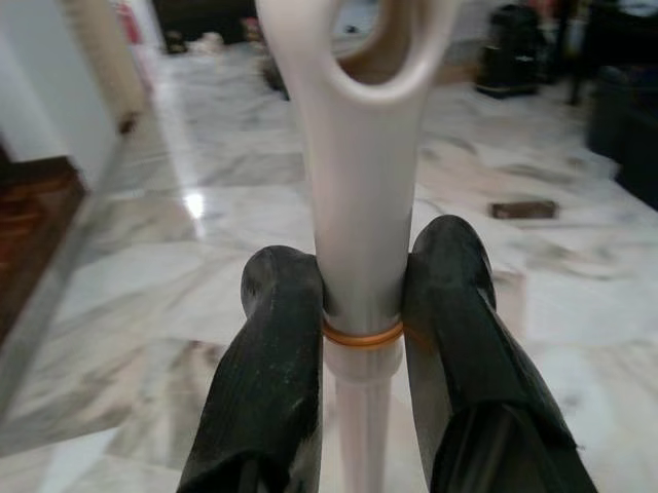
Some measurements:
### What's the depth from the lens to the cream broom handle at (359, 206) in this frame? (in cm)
7.6 centimeters.

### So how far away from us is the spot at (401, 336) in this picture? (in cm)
10.4 centimeters.

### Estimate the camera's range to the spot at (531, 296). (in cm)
107.6 centimeters.

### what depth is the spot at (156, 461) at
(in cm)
86.8 centimeters.

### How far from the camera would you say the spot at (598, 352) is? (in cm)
93.3 centimeters.

